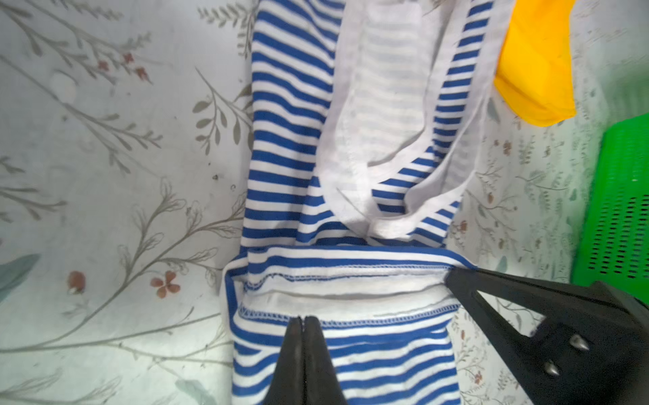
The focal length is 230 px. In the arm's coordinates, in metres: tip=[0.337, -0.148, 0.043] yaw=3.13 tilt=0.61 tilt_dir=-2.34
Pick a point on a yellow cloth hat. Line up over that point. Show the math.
Yellow cloth hat: at (532, 80)
Going straight down, the gripper lands at: (281, 302)
Error right in the image ~ 0.283 m
Error up in the image ~ 0.162 m
Image right, in the arm's axes = (cos(yaw), sin(yaw)) = (cos(3.13), sin(3.13)) = (-1.000, 0.012)
Image up, in the arm's axes = (-sin(yaw), cos(yaw)) = (-0.012, -1.000)
Move = error right * image right + error up * image up = 0.283 * (-1.000, 0.012) + 0.162 * (-0.012, -1.000) = (-0.285, -0.159) m
Target = tip + move = (0.337, -0.148) + (-0.285, -0.159) = (0.052, -0.307) m
Length of the move = sqrt((-0.285)**2 + (-0.159)**2) = 0.326 m
Lined up before the move (within 0.02 m)? 0.326 >= 0.02, so no
